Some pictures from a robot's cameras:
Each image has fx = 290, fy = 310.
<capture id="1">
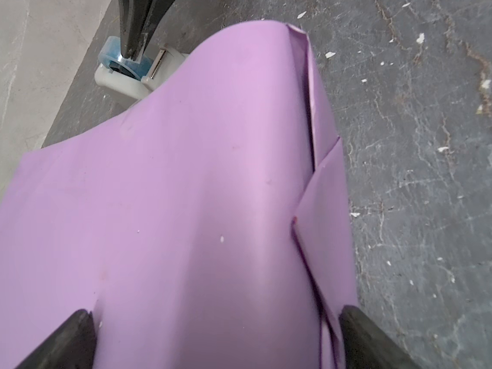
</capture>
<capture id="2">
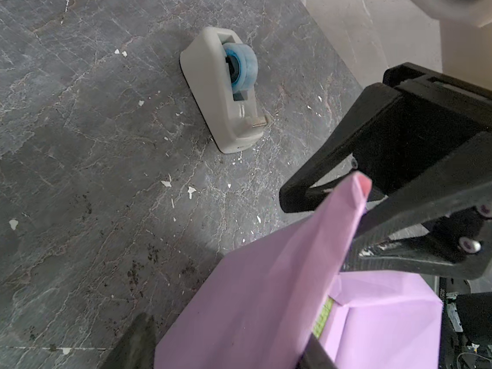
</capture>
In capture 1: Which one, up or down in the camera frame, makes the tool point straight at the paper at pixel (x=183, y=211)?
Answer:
up
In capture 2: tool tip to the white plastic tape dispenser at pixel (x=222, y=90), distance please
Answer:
~0.226 m
